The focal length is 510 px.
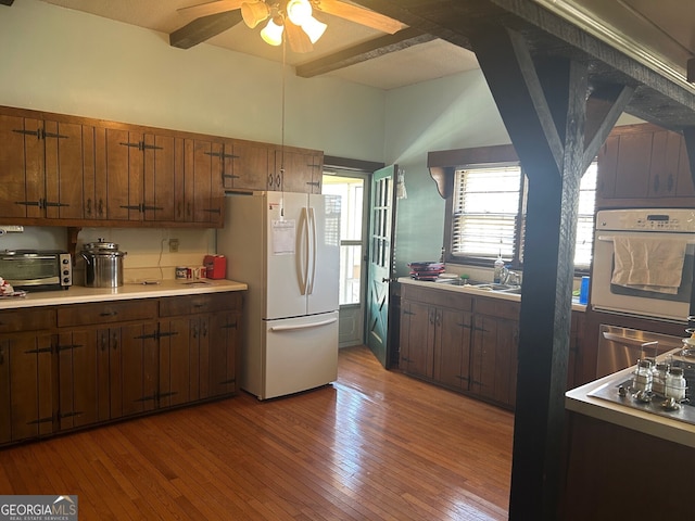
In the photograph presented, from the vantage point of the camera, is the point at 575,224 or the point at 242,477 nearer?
the point at 575,224

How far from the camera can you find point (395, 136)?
564 cm

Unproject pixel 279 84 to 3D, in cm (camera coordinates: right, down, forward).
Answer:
(-64, -167, 481)

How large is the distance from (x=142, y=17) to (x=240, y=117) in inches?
43.8

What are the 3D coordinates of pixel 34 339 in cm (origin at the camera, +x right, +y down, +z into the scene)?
(-193, 49, 312)

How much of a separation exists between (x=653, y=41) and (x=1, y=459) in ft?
12.7

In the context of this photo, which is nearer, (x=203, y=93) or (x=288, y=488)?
(x=288, y=488)

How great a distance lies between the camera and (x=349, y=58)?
429 cm

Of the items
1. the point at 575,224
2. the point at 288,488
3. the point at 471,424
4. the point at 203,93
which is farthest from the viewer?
the point at 203,93

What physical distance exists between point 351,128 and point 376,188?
2.28ft

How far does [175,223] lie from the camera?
396cm

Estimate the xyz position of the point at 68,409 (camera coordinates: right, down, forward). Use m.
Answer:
(-1.81, 0.97, 3.29)

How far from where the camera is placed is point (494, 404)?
4.06 meters

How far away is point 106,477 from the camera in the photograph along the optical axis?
9.23 feet

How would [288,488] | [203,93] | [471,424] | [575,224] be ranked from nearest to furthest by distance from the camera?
[575,224] < [288,488] < [471,424] < [203,93]

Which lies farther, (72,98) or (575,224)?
(72,98)

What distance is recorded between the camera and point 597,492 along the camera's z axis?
6.16 feet

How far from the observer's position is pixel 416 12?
4.35 feet

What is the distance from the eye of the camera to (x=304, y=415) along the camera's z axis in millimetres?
3787

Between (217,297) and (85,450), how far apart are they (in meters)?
1.35

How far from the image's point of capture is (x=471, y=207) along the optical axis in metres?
4.91

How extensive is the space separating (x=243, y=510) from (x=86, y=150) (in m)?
2.56

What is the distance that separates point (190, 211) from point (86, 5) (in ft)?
5.21
